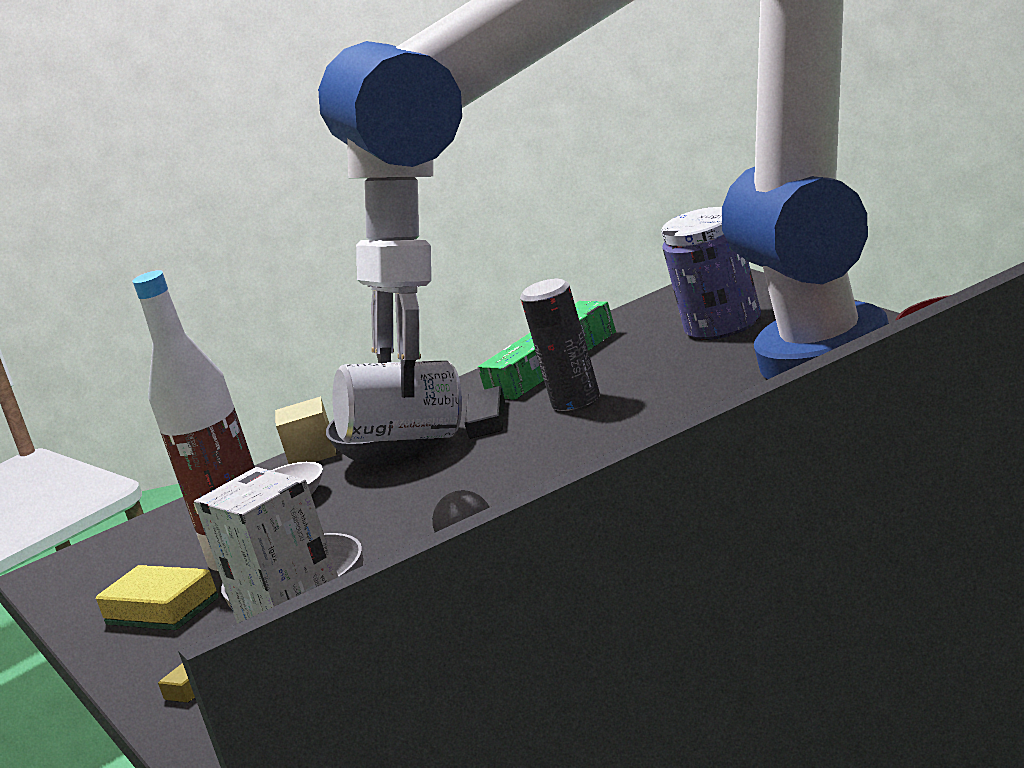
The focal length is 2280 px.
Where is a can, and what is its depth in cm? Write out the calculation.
Location: (560, 345)
Edges: (541, 281), (578, 409)
Size in the image = sqrt((578 - 541)^2 + (409 - 281)^2) = 133 px
Physical size: about 14.1 cm
Distance = focal length * physical size / size in the image = 2280 * 14.1 / 133 = 241.7 cm
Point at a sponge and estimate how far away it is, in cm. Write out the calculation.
Location: (157, 597)
Edges: (98, 594), (213, 601)
Size in the image = sqrt((213 - 98)^2 + (601 - 594)^2) = 115 px
Physical size: about 11.4 cm
Distance = focal length * physical size / size in the image = 2280 * 11.4 / 115 = 226.0 cm
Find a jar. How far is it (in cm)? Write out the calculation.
Location: (708, 276)
Edges: (693, 211), (727, 336)
Size in the image = sqrt((727 - 693)^2 + (336 - 211)^2) = 130 px
Physical size: about 14.1 cm
Distance = focal length * physical size / size in the image = 2280 * 14.1 / 130 = 247.3 cm
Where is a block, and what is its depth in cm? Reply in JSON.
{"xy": [485, 412], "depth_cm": 240.8}
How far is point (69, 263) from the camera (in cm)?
484.6
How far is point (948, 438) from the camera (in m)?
1.70
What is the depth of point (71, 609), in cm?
227.0
